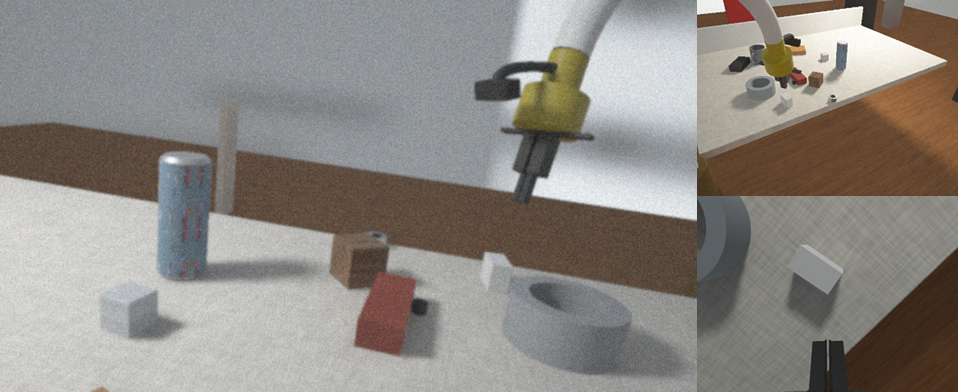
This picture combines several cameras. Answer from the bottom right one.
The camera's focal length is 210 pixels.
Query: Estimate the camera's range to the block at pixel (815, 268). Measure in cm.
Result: ~19.2cm
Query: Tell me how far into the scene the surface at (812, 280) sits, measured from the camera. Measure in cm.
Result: ~19.4cm
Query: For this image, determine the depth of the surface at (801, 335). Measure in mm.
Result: ~247mm
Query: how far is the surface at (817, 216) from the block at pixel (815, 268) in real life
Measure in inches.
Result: ~2.4in
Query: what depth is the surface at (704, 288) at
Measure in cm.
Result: ~24.4cm
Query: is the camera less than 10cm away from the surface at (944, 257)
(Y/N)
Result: N
